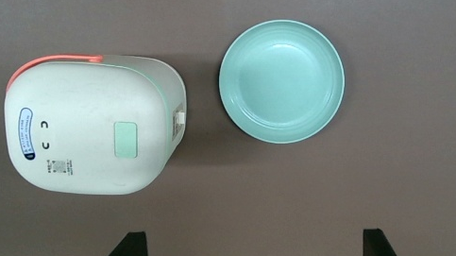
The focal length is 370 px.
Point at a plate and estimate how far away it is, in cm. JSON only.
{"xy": [281, 80], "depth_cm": 59.7}
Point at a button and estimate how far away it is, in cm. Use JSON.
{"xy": [126, 141], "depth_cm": 42.6}
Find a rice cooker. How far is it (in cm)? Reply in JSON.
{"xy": [89, 123], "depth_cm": 42.0}
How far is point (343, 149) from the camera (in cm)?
63.1
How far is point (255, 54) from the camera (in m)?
0.586
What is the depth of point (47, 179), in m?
0.434
